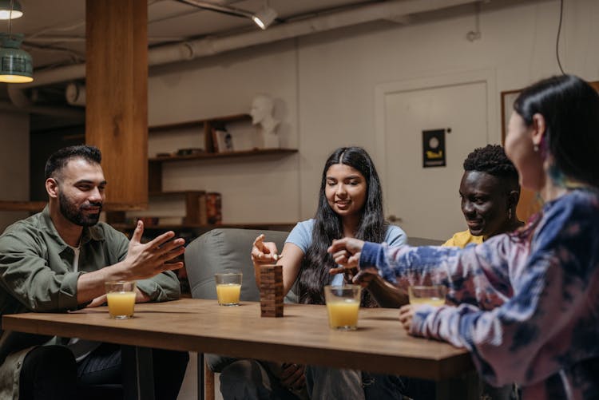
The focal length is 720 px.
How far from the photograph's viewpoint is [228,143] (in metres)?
7.41

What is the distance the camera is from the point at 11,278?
227 cm

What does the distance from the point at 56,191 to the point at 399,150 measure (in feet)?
13.8

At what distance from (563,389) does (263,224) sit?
5.67 metres

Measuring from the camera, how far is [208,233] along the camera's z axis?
3043 millimetres

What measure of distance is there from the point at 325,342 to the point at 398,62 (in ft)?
17.1

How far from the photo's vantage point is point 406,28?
6.37 m

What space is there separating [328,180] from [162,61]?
5.13 meters

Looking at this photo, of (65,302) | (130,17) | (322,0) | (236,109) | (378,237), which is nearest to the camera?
(65,302)

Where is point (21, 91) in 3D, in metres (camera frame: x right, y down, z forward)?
(-3.42, -1.34, 8.84)

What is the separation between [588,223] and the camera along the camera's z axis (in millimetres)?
1323

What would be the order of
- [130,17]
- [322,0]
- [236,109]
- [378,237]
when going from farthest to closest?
[236,109] > [322,0] > [130,17] > [378,237]

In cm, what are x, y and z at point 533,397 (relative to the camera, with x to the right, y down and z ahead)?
(45, 38, 140)

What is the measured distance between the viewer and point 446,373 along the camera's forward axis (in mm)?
1331

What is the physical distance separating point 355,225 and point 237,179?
4.75 metres

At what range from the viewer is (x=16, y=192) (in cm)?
987

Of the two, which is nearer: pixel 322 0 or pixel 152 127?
pixel 322 0

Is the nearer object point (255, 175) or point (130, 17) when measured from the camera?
point (130, 17)

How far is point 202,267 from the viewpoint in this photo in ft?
9.69

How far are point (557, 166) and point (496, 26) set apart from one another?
15.7ft

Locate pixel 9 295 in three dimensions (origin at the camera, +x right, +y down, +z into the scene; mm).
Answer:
(-978, 320, 2418)

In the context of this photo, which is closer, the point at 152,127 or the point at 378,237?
the point at 378,237

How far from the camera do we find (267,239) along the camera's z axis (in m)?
3.22
